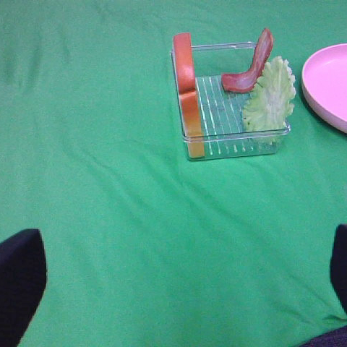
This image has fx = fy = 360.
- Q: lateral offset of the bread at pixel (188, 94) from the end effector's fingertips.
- 4 mm right
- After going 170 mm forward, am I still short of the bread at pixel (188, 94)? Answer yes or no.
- Yes
